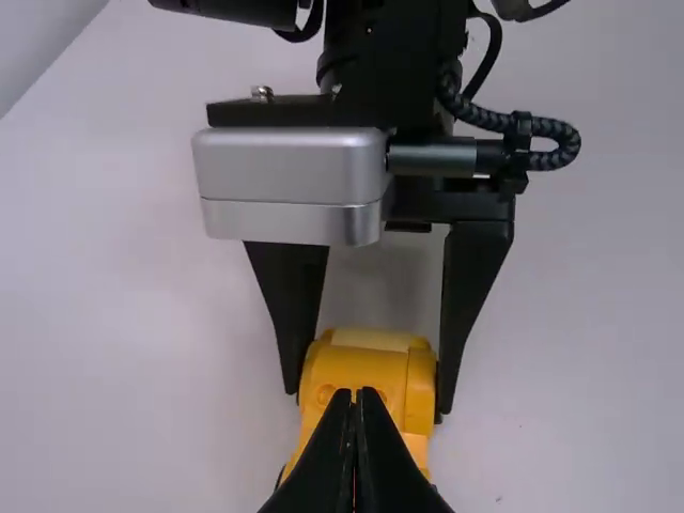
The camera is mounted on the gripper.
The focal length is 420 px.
Tell me the distance from the viewpoint to the point at (34,399).
1) 36.7 centimetres 2) 20.4 centimetres
Answer: 2
More than 40 centimetres between the camera and the point at (277,434)?
1) Yes 2) No
Answer: 2
How long would a straight line from the point at (277,434) to the point at (344,467) be?
1) 25.5 centimetres 2) 47.0 centimetres 3) 13.8 centimetres
Answer: 3
What distance is there between the point at (264,476) and the point at (665,35)?
1) 19.4 centimetres 2) 38.8 centimetres 3) 77.3 centimetres
Answer: 2
how far between the point at (282,359) and the point at (34,399)
1) 13.4 centimetres 2) 7.6 centimetres
Answer: 1
Is the point at (344,467) less than 10 centimetres from the camera?
1) Yes 2) No
Answer: 1
Estimate the camera's range to the point at (264,476).
1) 11.6 centimetres 2) 17.9 centimetres 3) 27.6 centimetres
Answer: 2
